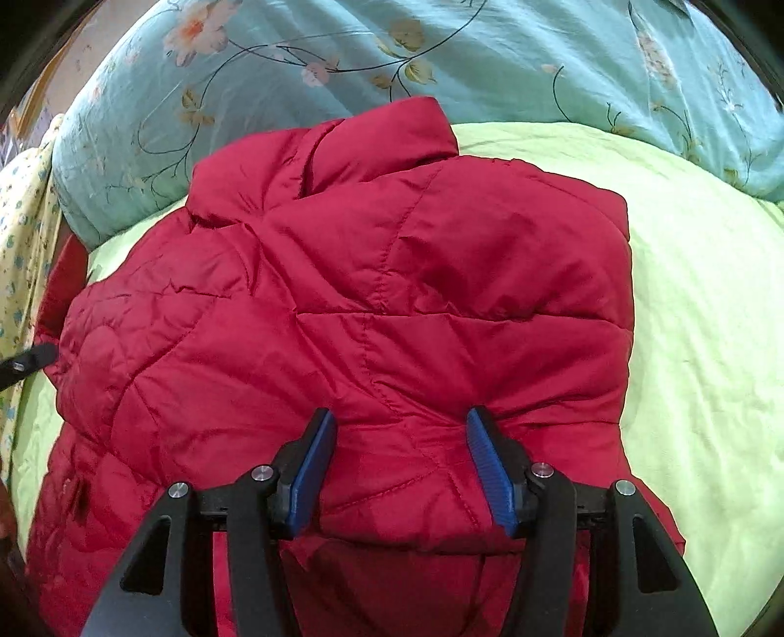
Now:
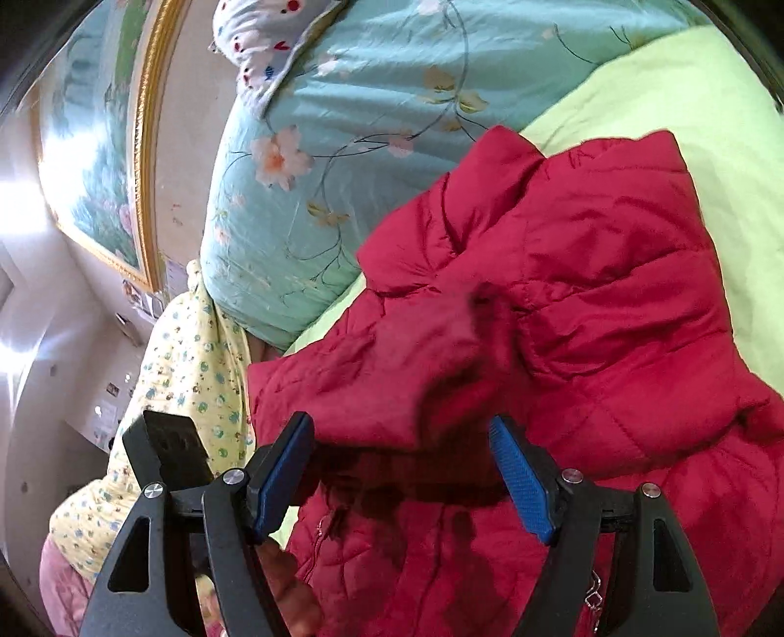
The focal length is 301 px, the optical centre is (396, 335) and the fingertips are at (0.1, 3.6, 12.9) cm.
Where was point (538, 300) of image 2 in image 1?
[394, 303]
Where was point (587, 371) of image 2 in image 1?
[428, 415]
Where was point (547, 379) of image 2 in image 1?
[368, 405]
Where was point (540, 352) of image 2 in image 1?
[373, 367]
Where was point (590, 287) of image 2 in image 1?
[471, 315]
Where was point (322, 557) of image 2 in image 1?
[68, 534]
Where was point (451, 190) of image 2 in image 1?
[335, 135]
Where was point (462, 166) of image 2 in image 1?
[363, 117]
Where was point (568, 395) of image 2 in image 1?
[390, 436]
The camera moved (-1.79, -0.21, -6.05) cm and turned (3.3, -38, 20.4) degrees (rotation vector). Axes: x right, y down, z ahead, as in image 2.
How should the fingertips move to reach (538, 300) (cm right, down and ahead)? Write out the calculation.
Same point in image 1: (394, 303)
Lens distortion: too large to triangulate
Estimated depth ≈ 15.8 cm
Right of the camera ≈ 8.1 cm
Down from the camera ≈ -2.0 cm
Offset = (right, down, depth) - fingertips = (8.1, -2.0, 15.8) - (0.1, 3.6, 12.9) = (8.0, -5.6, 2.9) cm
Between the fingers? no
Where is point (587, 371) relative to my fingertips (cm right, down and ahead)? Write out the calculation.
Same point in image 1: (428, 415)
Lens distortion: too large to triangulate
Estimated depth ≈ 13.5 cm
Right of the camera ≈ 10.1 cm
Down from the camera ≈ 1.9 cm
Offset = (right, down, depth) - fingertips = (10.1, 1.9, 13.5) - (0.1, 3.6, 12.9) = (10.0, -1.7, 0.6) cm
Between the fingers? no
